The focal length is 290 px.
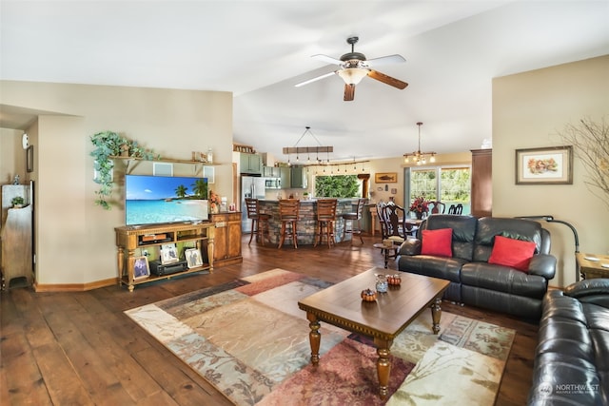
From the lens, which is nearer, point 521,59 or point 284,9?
point 284,9

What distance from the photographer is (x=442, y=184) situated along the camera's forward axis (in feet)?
26.3

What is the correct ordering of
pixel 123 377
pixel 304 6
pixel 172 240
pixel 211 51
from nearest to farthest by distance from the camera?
pixel 123 377 < pixel 304 6 < pixel 211 51 < pixel 172 240

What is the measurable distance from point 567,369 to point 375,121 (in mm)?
5589

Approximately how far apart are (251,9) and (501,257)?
144 inches

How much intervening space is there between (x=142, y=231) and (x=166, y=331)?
1599 mm

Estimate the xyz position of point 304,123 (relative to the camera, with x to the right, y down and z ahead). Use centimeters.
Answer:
(1, -192, 690)

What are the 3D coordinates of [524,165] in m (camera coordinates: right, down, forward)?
(2.98, -0.50, 3.89)

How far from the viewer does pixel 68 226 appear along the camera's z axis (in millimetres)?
3762

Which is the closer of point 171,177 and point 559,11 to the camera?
point 559,11

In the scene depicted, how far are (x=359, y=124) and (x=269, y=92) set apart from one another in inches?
87.2

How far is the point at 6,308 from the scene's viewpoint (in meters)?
3.17

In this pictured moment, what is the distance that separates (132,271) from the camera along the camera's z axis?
373 cm

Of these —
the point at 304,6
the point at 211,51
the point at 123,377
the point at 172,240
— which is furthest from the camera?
the point at 172,240

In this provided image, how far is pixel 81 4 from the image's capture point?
87.8 inches

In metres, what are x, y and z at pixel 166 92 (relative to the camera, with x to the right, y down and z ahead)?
(-2.10, -1.68, 4.39)

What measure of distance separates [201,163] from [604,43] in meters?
5.26

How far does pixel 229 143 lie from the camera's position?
5035 mm

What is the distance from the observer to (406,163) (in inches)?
328

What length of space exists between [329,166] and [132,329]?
8.35m

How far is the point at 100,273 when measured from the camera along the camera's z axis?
12.9ft

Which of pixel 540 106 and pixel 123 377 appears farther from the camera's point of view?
pixel 540 106

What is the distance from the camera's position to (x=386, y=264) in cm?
473
